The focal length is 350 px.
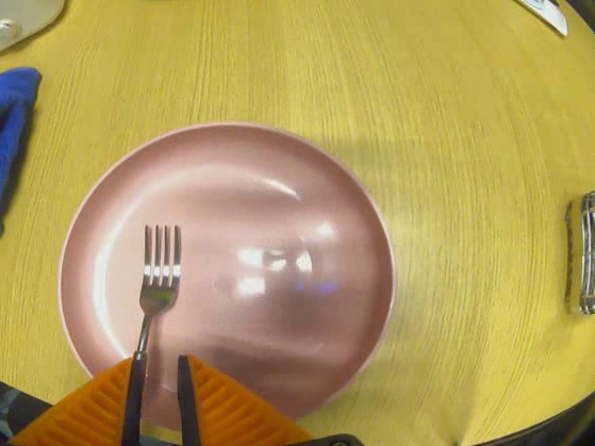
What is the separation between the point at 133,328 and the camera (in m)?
0.187

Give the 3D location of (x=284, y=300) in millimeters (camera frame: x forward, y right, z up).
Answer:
(195, -5, -50)

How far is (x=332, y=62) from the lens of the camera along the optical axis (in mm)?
246

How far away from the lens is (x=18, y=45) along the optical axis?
0.246m

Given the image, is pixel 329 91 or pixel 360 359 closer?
pixel 360 359

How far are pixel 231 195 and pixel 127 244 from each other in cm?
7.5

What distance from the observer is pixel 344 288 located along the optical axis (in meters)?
0.193

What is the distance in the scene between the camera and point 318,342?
0.615 ft

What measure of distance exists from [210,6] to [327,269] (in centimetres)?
27.7

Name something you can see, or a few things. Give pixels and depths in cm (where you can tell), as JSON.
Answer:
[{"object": "little saucer", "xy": [551, 16]}, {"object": "big pink plate", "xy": [279, 180], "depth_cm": 20.6}, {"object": "fork", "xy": [158, 277], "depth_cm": 19.4}]

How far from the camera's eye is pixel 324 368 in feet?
0.589

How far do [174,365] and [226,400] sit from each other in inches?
3.78

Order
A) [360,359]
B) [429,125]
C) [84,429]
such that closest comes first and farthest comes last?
[84,429], [360,359], [429,125]

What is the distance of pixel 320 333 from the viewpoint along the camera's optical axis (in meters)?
0.189

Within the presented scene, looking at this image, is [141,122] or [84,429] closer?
[84,429]

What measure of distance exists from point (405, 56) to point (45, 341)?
0.376 meters

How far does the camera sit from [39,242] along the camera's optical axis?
20.0 centimetres

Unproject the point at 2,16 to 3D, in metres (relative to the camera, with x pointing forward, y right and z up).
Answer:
(0.189, -0.253, 0.245)
